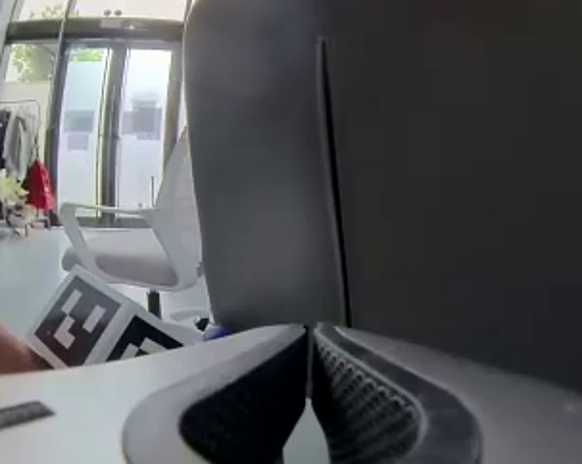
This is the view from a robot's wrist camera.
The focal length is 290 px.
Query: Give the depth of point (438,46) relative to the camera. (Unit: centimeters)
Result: 11
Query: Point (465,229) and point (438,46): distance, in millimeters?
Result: 94
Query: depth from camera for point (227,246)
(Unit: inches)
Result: 10
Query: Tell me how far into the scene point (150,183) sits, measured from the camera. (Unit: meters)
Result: 3.69
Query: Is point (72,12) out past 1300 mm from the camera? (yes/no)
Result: yes
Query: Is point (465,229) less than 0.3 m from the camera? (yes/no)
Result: yes
